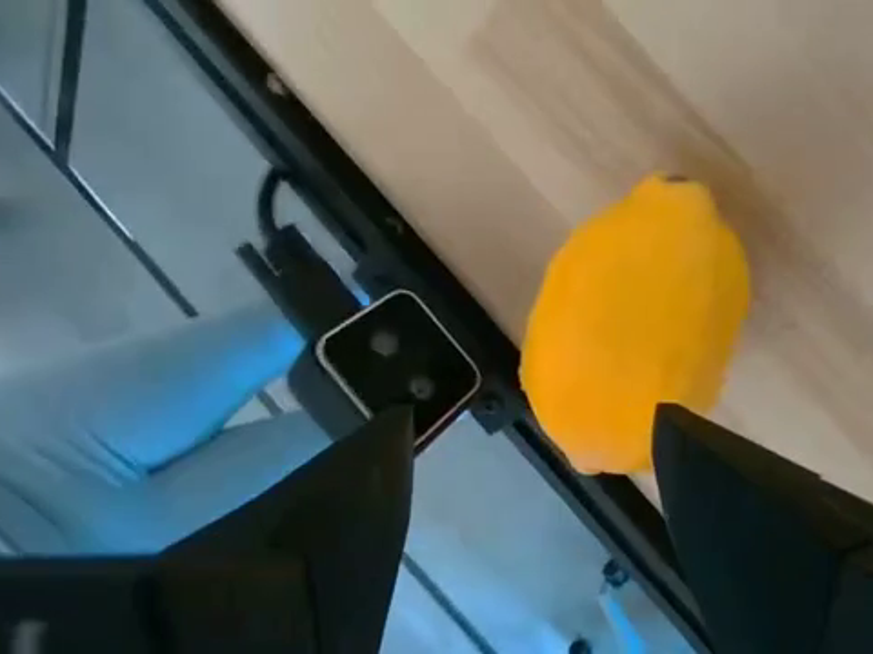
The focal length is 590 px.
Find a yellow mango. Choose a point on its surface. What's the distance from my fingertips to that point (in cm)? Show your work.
Where the fingertips would meet: pixel (543, 429), depth: about 10.9 cm
Yellow mango: pixel (635, 326), depth: about 11.9 cm
Ahead = object depth - fingertip depth = 11.9 - 10.9 = 1.0 cm
Right of the fingertips: about 2.0 cm
Down from the fingertips: about -1.9 cm
Distance = sqrt(ahead^2 + right^2 + down^2) = sqrt(1.0^2 + 2.0^2 + (-1.9)^2) = 2.9 cm
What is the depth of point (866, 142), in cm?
12.0
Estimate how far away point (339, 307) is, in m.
0.185
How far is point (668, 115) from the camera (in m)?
0.139
